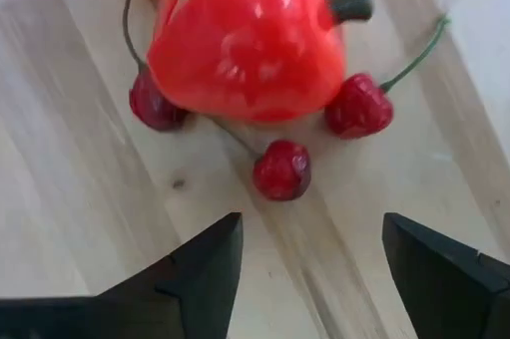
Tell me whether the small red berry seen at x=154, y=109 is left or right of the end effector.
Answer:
left
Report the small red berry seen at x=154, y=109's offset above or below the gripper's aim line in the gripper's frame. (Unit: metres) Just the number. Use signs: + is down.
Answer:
-0.036
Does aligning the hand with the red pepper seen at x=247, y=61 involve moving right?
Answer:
no
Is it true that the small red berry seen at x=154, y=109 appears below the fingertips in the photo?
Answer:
no
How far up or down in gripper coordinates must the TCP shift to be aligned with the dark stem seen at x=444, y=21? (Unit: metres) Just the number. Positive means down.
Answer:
-0.066
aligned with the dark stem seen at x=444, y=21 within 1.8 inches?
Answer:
no
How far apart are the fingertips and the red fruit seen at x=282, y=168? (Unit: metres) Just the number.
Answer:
0.024
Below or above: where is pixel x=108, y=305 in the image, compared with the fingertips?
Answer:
below
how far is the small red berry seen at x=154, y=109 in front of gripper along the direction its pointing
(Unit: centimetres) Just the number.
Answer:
1.8
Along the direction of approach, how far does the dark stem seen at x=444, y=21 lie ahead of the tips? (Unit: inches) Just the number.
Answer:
1.7
